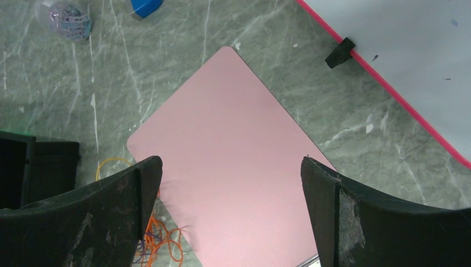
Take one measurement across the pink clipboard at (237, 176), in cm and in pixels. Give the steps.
Real size ≈ 21.6 cm
Edge pixels: (179, 226), (298, 125)
Size in the image = √((298 - 179)² + (226 - 125)²) = 156 px
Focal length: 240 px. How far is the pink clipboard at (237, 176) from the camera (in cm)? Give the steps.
Depth = focal length · real size / size in the image = 240 · 21.6 / 156 = 33.2 cm
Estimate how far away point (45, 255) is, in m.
0.062
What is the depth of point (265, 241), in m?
0.302
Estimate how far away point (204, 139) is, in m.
0.334
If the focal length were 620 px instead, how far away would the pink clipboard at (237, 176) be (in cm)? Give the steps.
Depth = focal length · real size / size in the image = 620 · 21.6 / 156 = 85.8 cm
